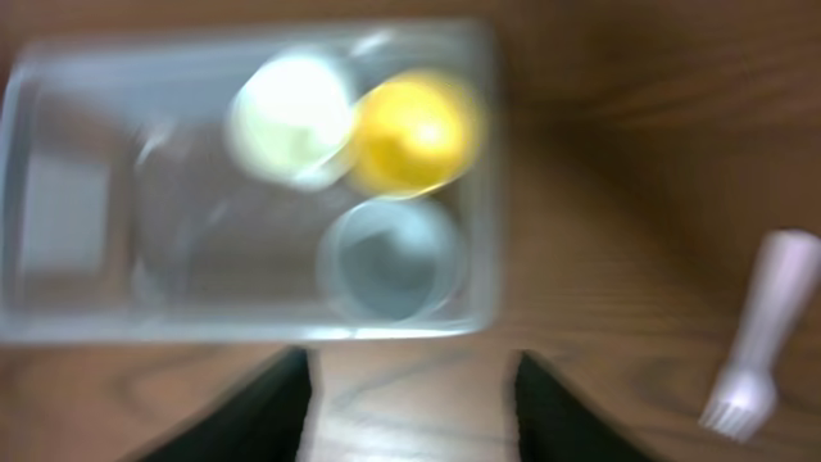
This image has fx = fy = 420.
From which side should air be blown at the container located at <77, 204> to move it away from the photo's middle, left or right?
right
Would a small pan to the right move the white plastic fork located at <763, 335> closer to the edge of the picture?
no
